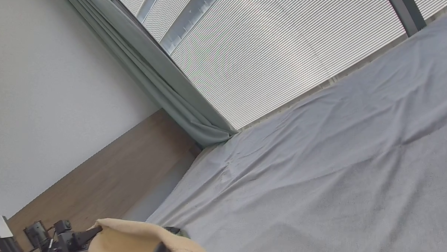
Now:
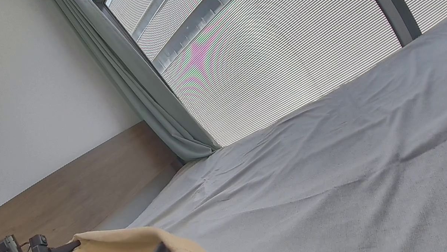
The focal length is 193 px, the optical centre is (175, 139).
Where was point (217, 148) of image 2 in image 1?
[234, 132]
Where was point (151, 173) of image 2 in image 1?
[172, 160]
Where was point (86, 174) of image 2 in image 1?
[113, 163]
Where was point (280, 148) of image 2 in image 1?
[299, 132]
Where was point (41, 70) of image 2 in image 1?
[59, 65]
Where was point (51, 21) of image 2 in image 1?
[61, 16]
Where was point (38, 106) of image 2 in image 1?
[60, 101]
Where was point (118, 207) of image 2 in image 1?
[145, 192]
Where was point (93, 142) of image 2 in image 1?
[116, 132]
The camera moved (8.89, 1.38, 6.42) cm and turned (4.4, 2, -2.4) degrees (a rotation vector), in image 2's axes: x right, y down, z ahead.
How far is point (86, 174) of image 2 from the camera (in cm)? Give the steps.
Same point in image 1: (113, 163)
Lens distortion: too large to triangulate
Depth ≈ 106.6 cm
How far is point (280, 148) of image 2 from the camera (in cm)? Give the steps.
Same point in image 1: (299, 132)
Lens distortion: too large to triangulate
Depth ≈ 63.6 cm
